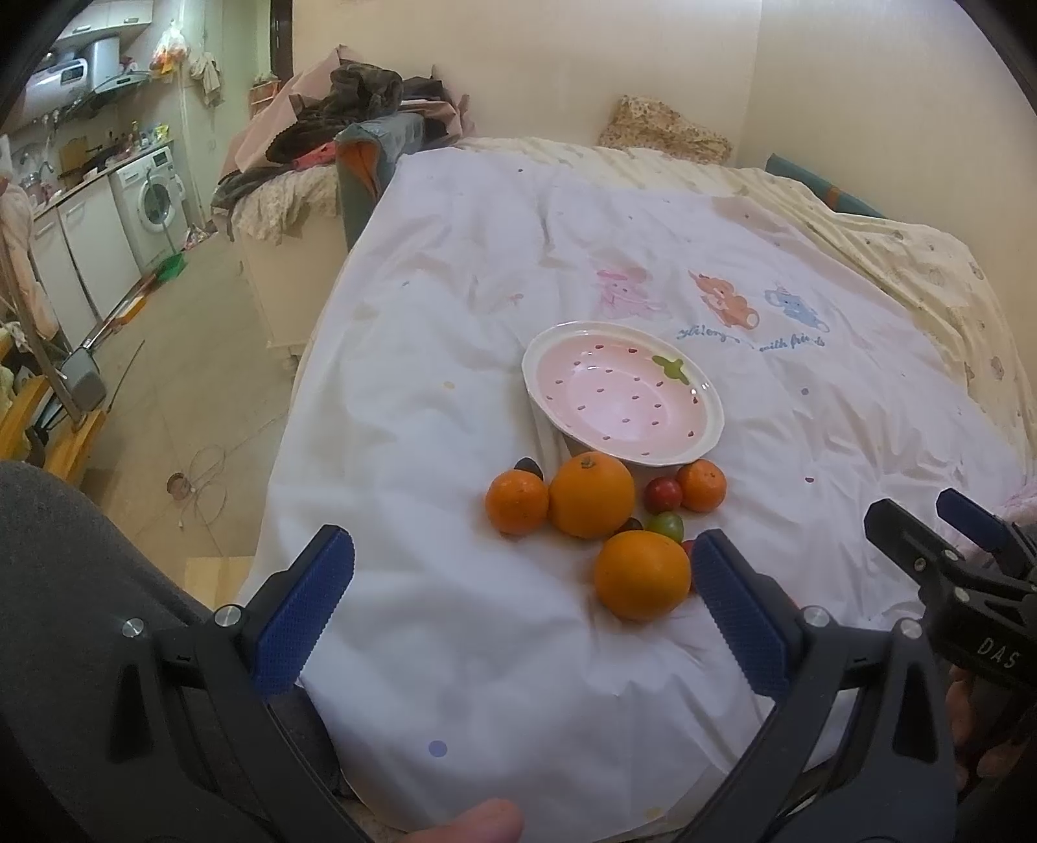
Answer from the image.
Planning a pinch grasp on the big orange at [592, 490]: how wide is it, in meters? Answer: About 0.059 m
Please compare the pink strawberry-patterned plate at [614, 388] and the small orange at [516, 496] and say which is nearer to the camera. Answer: The small orange
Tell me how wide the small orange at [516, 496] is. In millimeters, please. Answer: About 42 mm
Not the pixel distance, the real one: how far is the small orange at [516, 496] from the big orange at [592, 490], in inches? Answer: About 1.9 in
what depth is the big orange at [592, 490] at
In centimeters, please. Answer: About 25.7 cm
